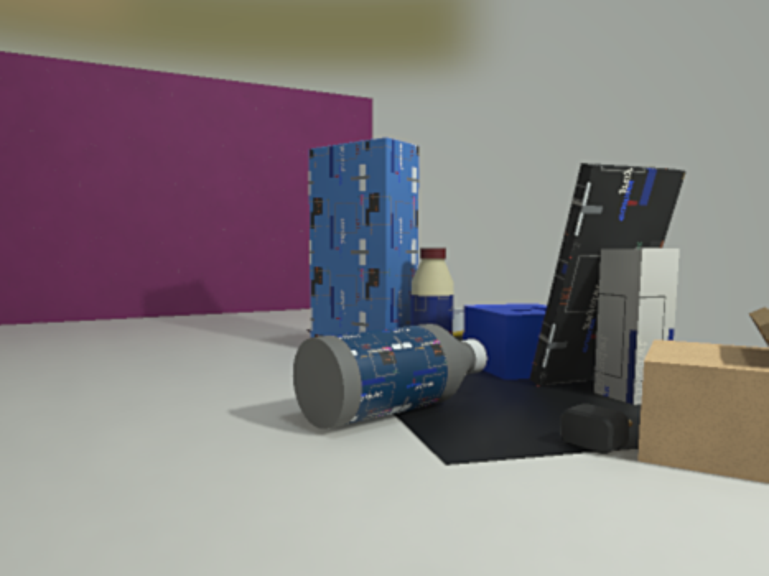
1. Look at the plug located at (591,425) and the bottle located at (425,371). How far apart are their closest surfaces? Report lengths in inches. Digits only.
3.7
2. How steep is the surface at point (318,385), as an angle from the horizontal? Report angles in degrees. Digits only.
90
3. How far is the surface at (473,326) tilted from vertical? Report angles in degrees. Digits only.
0
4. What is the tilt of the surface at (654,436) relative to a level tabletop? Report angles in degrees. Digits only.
90
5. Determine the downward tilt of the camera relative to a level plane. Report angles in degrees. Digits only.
4
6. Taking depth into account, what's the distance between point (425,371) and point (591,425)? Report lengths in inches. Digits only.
4.8
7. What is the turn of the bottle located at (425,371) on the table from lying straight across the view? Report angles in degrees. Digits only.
41
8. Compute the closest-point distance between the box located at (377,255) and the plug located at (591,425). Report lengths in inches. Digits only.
11.4
